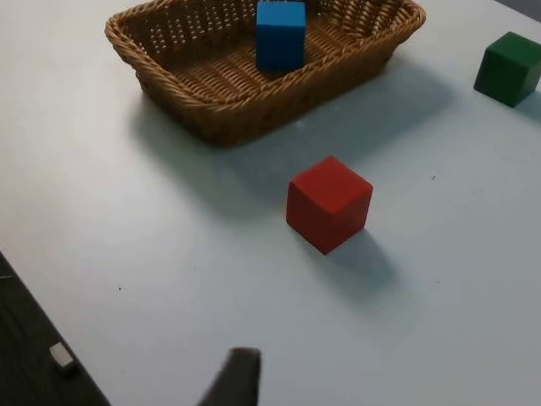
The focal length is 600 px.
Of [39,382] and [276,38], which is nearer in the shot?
[276,38]

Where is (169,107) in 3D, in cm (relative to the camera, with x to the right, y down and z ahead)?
(-10.0, -9.4, 60.5)

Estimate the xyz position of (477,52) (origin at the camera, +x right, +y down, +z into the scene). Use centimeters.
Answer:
(24.3, -17.6, 72.4)

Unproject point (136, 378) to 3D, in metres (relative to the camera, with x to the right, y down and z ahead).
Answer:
(-0.093, 0.122, 0.416)

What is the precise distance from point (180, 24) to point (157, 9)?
0.104 feet

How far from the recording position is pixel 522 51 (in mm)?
636

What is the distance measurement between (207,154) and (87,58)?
0.208 metres

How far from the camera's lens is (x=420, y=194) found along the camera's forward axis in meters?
0.555

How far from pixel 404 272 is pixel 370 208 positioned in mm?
73

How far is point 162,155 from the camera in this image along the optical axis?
57.7cm

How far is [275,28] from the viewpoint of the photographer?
0.625 meters

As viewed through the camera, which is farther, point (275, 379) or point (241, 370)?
point (275, 379)

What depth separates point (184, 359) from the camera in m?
0.427

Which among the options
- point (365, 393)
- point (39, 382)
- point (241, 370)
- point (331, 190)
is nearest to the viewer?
point (241, 370)

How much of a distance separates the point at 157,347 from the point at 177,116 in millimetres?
256

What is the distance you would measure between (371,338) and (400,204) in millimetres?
146

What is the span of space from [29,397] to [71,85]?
825 millimetres

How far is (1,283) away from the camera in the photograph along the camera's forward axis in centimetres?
141.7

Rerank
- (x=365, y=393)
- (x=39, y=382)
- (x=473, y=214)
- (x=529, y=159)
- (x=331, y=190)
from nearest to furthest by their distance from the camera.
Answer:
(x=365, y=393)
(x=331, y=190)
(x=473, y=214)
(x=529, y=159)
(x=39, y=382)

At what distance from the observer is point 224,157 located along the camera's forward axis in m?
0.578

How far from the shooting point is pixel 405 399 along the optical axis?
413 millimetres

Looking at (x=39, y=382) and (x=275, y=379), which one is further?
(x=39, y=382)

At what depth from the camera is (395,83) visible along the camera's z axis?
67.4cm
